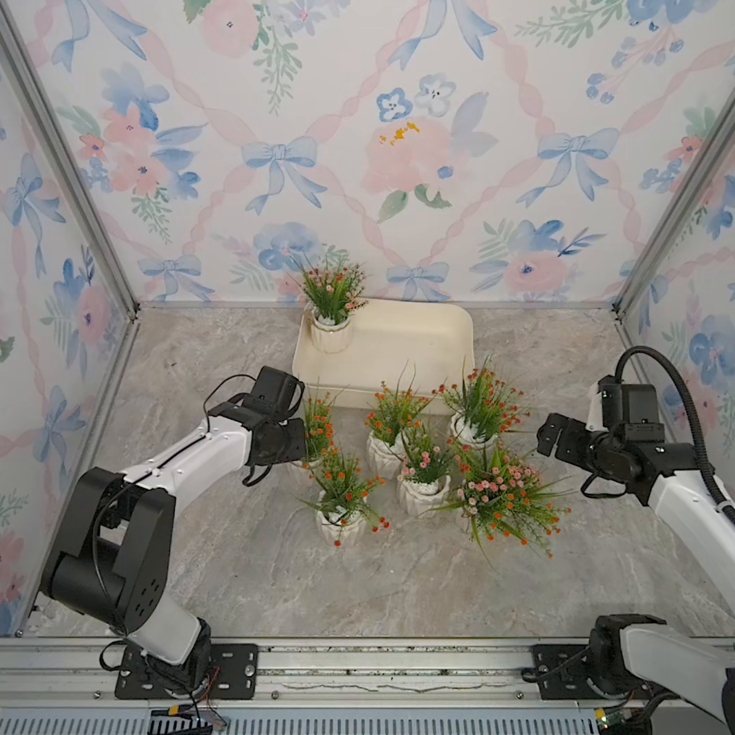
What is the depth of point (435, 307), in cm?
112.1
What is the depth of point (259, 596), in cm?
82.7
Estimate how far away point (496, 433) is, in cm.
91.8
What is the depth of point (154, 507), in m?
0.461
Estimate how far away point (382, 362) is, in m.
1.129
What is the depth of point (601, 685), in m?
0.726
